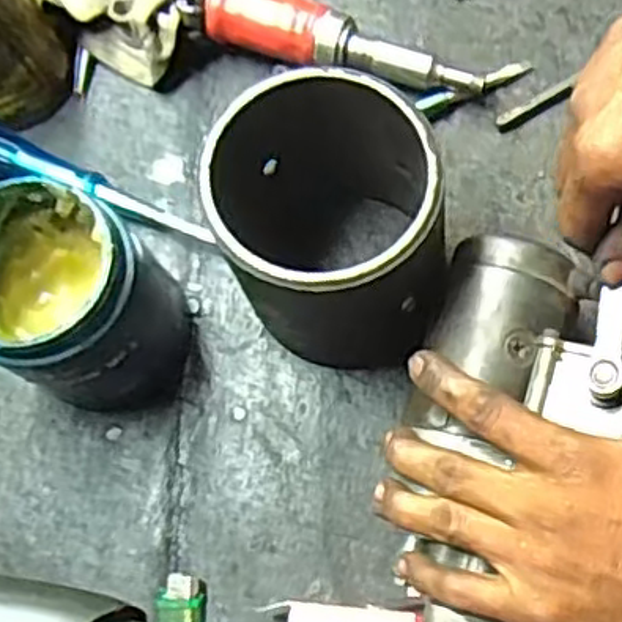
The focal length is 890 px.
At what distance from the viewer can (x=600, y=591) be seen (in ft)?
1.097

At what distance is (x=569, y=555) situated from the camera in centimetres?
33.6

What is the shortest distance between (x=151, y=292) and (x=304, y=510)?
14.1 centimetres

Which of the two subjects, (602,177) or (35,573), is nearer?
(602,177)

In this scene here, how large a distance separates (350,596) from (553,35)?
1.177 ft

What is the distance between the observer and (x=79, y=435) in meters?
0.522

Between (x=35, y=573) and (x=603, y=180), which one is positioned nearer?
(x=603, y=180)

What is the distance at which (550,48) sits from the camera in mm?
554

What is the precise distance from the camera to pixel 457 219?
53.3 centimetres

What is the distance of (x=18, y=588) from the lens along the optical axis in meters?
0.256

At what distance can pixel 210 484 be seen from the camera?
503mm

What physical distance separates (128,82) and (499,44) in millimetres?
230

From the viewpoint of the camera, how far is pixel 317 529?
0.485 m

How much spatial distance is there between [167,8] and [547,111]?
0.230 m

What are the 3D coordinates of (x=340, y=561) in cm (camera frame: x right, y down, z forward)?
(1.7, 13.7, 48.0)

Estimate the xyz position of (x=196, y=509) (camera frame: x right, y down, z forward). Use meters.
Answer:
(-0.061, 0.110, 0.499)

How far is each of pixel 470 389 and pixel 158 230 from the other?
0.826 ft

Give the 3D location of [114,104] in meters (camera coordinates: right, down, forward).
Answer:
(-0.114, -0.123, 0.592)

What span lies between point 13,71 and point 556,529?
410 millimetres

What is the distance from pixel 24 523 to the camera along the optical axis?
1.680 ft
